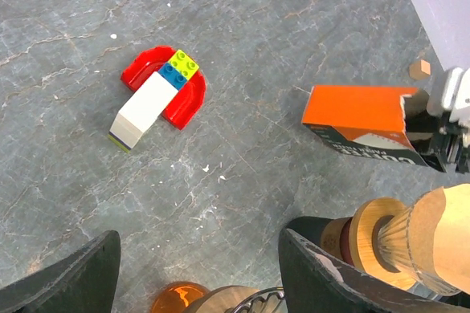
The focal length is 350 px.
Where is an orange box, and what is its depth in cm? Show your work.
Location: (353, 115)
Edge pixels: (304, 124), (405, 125)
Apparent size = √((405 - 304)² + (125 - 124)²) = 101 px
Real size ≈ 13.2 cm
Depth = focal length × real size / apparent size = 350 × 13.2 / 101 = 45.7 cm
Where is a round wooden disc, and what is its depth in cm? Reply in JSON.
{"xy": [382, 208], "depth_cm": 36.7}
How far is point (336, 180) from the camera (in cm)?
54.1
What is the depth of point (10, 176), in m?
0.362
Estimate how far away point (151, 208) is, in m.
0.417
